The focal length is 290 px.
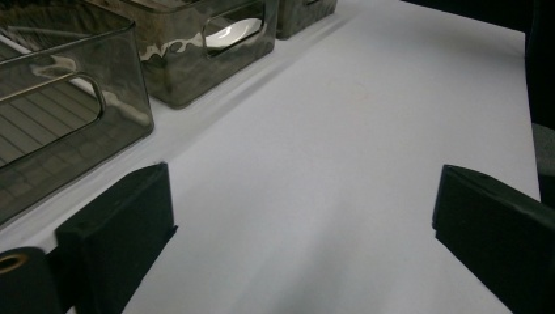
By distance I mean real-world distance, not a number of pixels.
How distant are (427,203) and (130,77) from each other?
209 mm

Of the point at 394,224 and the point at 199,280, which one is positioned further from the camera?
the point at 394,224

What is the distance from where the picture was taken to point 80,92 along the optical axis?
228 millimetres

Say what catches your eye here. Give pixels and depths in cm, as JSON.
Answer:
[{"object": "spoon", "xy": [229, 32], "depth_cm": 24.1}]

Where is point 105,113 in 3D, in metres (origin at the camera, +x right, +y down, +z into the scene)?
(-0.103, -0.026, 0.168)

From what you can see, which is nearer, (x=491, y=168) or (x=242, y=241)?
(x=242, y=241)

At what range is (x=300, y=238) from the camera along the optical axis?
0.542 ft

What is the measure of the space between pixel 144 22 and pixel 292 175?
5.53 inches

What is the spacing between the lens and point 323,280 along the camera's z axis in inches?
5.90

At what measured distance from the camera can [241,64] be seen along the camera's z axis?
0.274m

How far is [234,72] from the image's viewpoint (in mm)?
271

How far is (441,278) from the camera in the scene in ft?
0.520

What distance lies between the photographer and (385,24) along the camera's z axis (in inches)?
16.35

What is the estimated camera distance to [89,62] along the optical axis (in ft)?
0.477

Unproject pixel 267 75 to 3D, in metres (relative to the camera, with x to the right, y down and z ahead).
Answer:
(-0.010, -0.082, 0.283)

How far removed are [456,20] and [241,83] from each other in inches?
16.26

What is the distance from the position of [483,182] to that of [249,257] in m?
0.115

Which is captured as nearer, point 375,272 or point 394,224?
point 375,272
